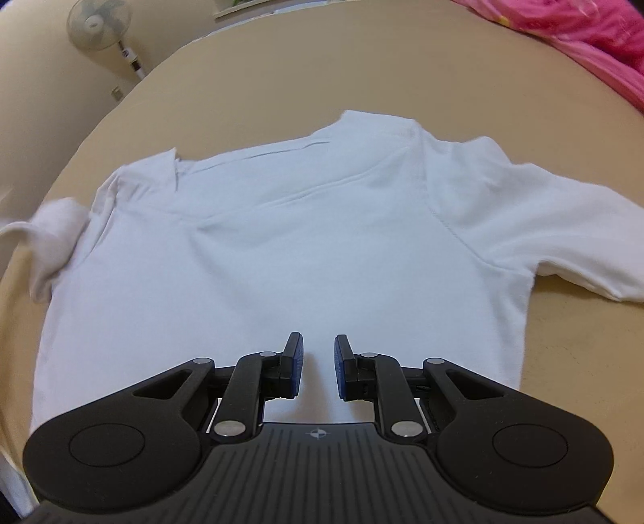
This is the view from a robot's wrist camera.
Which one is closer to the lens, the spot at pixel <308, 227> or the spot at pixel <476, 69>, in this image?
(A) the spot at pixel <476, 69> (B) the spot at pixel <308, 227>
(B) the spot at pixel <308, 227>
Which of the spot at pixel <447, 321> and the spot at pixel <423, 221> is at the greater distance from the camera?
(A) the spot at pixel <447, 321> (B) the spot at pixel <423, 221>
(B) the spot at pixel <423, 221>
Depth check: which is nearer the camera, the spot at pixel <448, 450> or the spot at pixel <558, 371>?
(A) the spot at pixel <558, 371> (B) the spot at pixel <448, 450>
(B) the spot at pixel <448, 450>
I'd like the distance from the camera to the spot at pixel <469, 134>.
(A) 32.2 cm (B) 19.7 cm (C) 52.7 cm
(A) 32.2 cm
